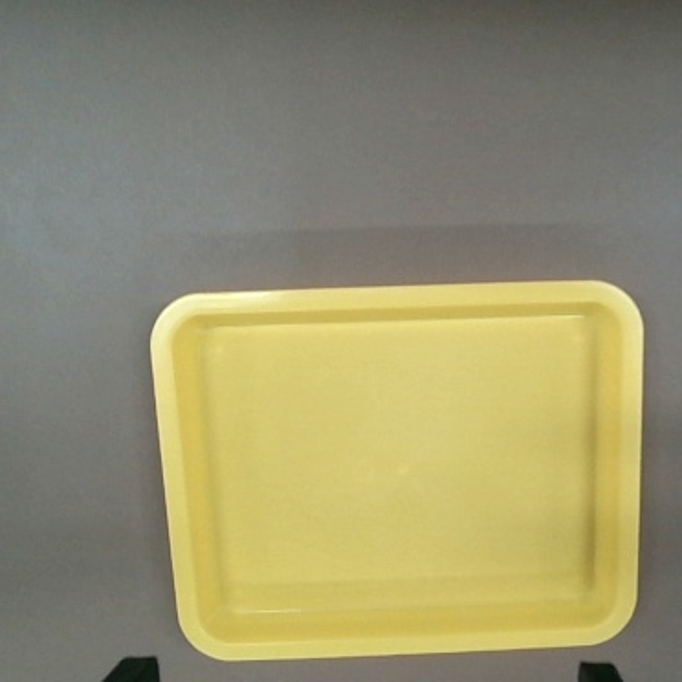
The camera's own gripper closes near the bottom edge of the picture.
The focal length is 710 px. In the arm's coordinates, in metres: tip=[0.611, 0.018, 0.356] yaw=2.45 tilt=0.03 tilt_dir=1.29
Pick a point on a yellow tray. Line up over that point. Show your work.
Yellow tray: pixel (402, 464)
Going straight down, the gripper lands at: (398, 432)
Gap right in the image ~ 0.002 m
Gap up in the image ~ -0.024 m
Image right, in the arm's axes = (cos(yaw), sin(yaw)) = (cos(2.45), sin(2.45)) = (-0.770, 0.638)
Image up, in the arm's axes = (-sin(yaw), cos(yaw)) = (-0.638, -0.770)
Move = gap right * image right + gap up * image up = 0.002 * (-0.770, 0.638) + (-0.024) * (-0.638, -0.770) = (0.014, 0.020) m
Goal = tip + move = (0.611, 0.018) + (0.014, 0.020) = (0.625, 0.038) m
Length of the move = sqrt(0.014**2 + 0.020**2) = 0.024 m
Lined up before moving (within 0.02 m)? 0.024 >= 0.02, so no
